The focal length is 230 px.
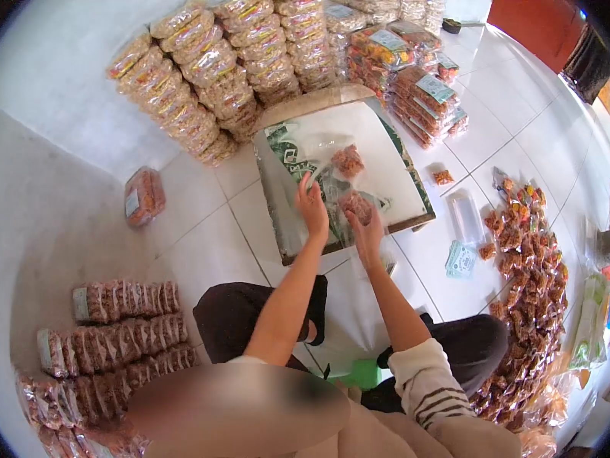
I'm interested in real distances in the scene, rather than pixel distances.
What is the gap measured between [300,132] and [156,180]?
0.74 m

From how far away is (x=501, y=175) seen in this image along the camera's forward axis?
0.64 metres

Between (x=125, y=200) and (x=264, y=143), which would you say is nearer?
(x=264, y=143)

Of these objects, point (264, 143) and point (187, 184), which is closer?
point (264, 143)

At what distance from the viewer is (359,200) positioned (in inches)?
19.39

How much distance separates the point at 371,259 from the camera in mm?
421

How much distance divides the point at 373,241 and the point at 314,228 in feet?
0.39

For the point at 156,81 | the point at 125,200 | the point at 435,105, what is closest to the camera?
the point at 156,81

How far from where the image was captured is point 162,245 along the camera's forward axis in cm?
84.3

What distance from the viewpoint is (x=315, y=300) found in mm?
605

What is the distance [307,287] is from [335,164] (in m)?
0.32

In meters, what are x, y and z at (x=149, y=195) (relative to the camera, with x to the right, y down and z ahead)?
(-0.673, -0.152, 0.845)

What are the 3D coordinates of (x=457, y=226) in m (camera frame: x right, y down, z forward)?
(0.493, -0.012, 0.642)

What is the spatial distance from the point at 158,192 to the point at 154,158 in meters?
0.19

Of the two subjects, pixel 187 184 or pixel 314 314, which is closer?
pixel 314 314

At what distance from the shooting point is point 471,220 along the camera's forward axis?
0.63m

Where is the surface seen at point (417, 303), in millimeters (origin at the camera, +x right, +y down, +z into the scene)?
(341, 220, 620)

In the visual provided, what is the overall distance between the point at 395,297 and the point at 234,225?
604 millimetres

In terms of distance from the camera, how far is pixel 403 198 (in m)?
0.54

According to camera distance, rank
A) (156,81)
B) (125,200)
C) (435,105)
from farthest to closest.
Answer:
(125,200) → (435,105) → (156,81)

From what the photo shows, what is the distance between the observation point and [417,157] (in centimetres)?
75.9

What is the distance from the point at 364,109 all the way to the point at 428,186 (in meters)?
0.33

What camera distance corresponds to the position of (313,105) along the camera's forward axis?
1.965 feet
